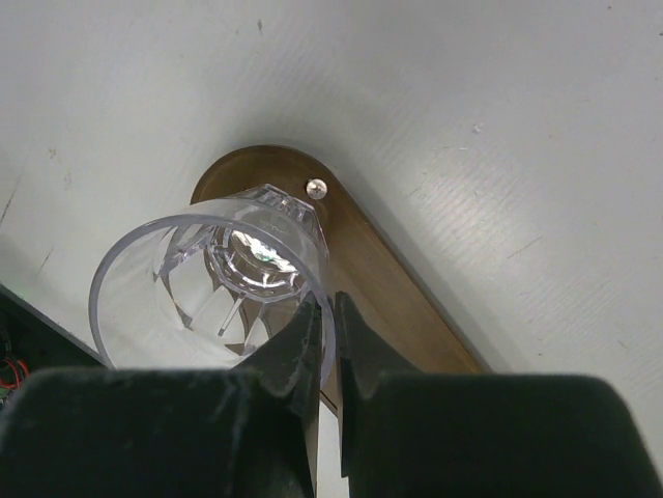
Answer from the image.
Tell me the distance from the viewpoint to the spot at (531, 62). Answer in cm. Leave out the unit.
21.1
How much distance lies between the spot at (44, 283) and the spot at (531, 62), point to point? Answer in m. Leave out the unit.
0.362
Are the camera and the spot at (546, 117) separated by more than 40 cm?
No
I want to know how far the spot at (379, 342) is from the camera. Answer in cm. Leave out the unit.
9.5
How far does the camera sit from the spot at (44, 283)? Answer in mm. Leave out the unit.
305
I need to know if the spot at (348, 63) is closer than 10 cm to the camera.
No
